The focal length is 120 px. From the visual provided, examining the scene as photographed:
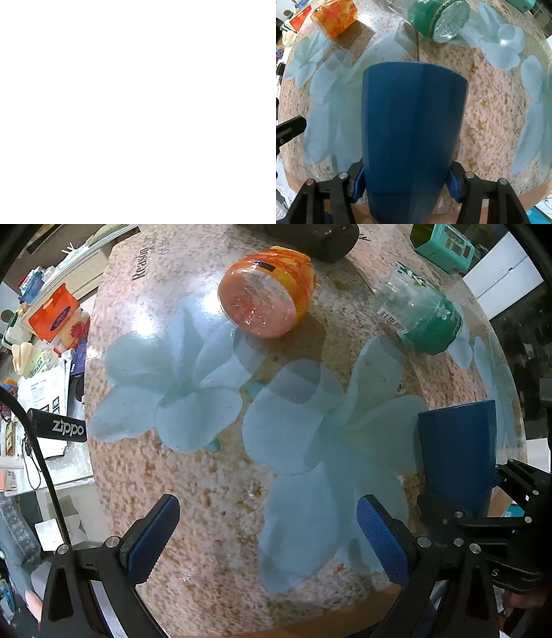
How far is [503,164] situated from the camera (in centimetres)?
11.4

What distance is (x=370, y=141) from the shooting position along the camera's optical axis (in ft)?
0.21

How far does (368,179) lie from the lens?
0.07 m

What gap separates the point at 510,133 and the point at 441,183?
11.0 cm

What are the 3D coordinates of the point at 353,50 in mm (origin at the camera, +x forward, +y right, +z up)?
(141, -81, 86)

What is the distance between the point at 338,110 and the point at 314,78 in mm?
84

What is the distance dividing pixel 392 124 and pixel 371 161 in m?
0.03

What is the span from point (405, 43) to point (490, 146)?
0.513 ft

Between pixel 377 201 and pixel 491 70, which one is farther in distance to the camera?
pixel 491 70

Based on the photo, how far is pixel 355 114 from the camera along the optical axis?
13.4 centimetres

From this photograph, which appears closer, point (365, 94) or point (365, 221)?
point (365, 94)

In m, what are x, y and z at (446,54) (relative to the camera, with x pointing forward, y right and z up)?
(0.129, 0.038, 0.067)

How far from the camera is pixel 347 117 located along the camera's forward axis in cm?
13.4

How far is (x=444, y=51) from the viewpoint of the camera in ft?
0.43

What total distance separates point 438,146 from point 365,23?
19.5 cm

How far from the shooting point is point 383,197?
63mm

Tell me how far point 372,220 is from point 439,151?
0.17 meters

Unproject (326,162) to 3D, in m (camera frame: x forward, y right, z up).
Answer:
(0.134, -0.126, -0.072)

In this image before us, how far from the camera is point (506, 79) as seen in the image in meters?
0.12

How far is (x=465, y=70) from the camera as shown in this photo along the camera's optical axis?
0.414 feet

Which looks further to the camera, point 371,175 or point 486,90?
point 486,90
